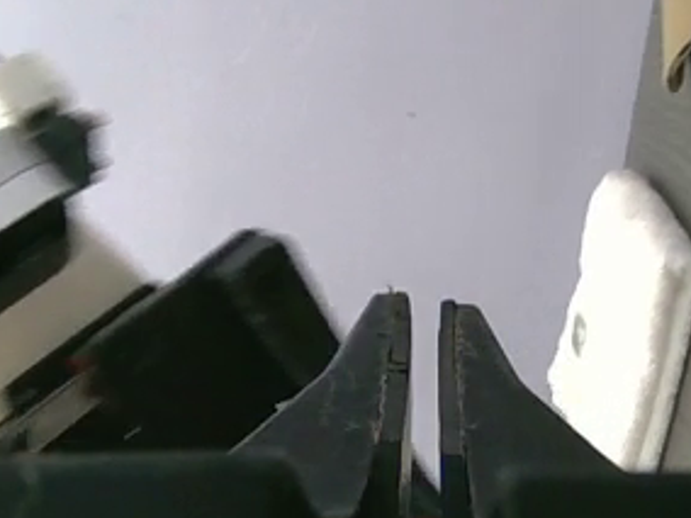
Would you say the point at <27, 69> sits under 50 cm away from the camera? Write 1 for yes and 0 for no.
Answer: 1
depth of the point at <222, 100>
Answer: about 80.0 cm
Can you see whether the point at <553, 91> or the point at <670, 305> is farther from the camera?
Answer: the point at <553, 91>
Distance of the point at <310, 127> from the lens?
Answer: about 80.2 cm
